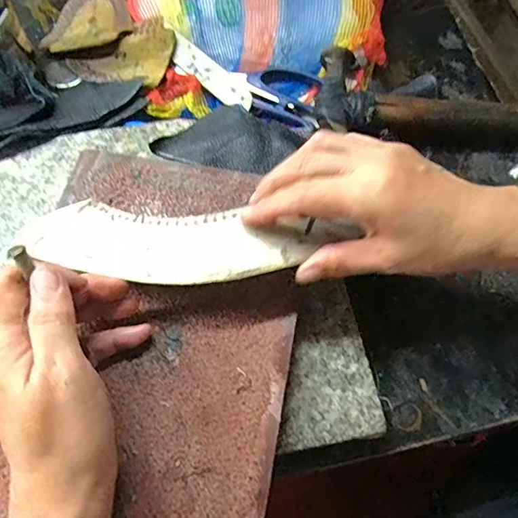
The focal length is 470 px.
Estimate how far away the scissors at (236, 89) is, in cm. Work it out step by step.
Edges: (172, 53), (318, 127)
Actual span across the line of sight ≈ 14.5 cm
Span in the image = √((318 - 172)² + (127 - 53)²) = 164 px
Distance from the camera = focal length · actual span / span in the image = 470 · 14.5 / 164 = 41.6 cm
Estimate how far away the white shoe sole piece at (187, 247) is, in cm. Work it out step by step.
Edges: (36, 219), (356, 238)
Actual span across the line of sight ≈ 20.3 cm
Span in the image = √((356 - 36)² + (238 - 219)²) = 321 px
Distance from the camera = focal length · actual span / span in the image = 470 · 20.3 / 321 = 29.7 cm
